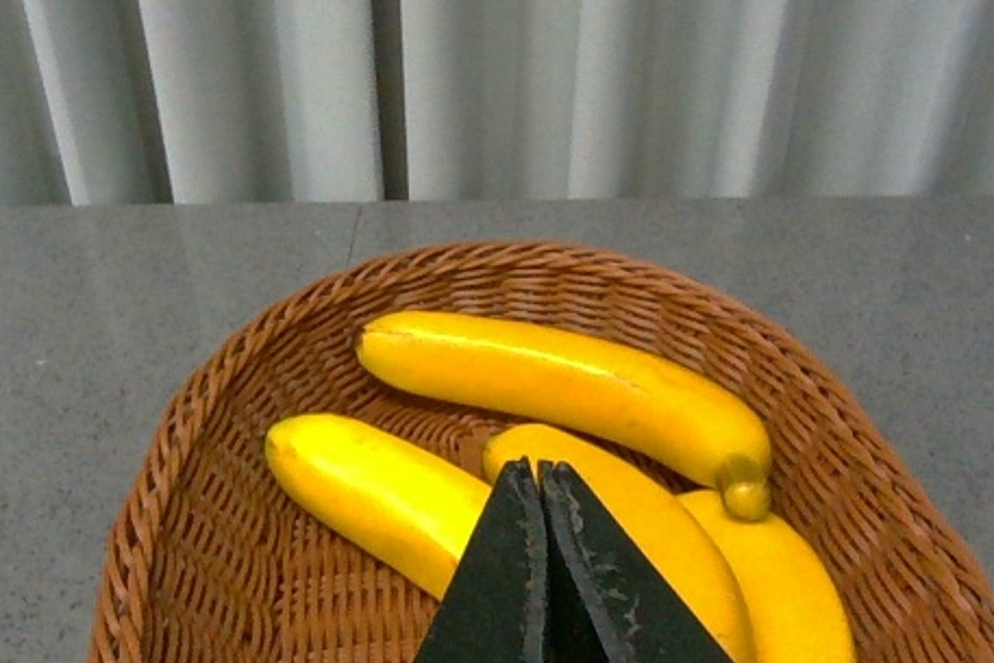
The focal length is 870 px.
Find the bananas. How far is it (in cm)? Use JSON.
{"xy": [553, 379], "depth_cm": 37.0}
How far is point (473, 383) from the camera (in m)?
0.38
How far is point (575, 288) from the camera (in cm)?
41.2
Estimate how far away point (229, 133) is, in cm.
62.8
